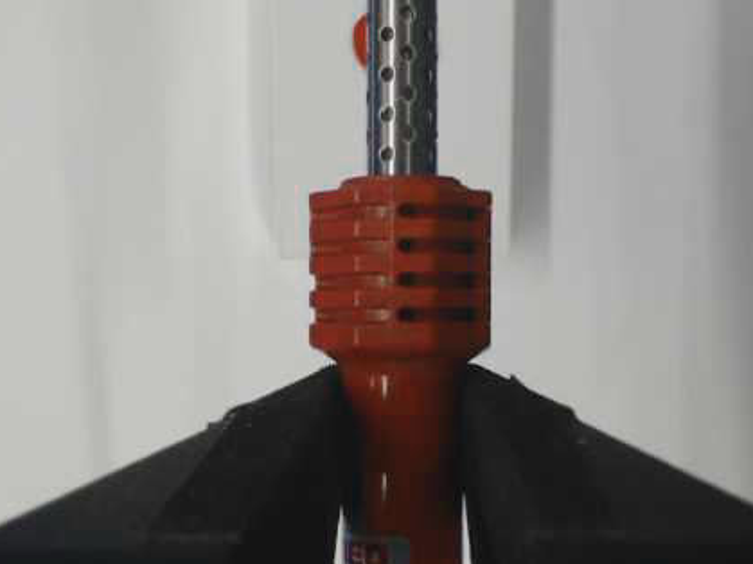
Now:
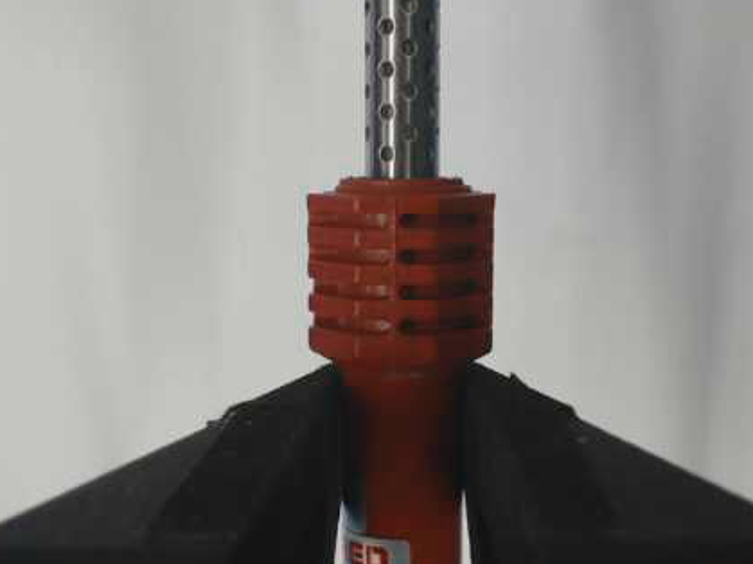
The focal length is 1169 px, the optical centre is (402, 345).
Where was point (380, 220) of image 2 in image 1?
moved
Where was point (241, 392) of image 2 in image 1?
out of view
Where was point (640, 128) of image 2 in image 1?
hidden
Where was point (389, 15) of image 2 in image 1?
moved
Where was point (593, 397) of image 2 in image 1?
out of view
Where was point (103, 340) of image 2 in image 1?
out of view
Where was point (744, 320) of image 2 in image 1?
out of view
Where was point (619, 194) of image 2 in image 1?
hidden
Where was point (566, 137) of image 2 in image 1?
hidden
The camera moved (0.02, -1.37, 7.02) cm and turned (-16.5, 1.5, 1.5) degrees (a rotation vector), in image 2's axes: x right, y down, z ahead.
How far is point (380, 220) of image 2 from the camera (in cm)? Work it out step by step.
In image 1: it moved, so can't triangulate
Depth by eye ~ 14.4 cm
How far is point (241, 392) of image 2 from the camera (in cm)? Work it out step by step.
In image 1: out of view, so can't triangulate
Depth by eye ~ 25.2 cm
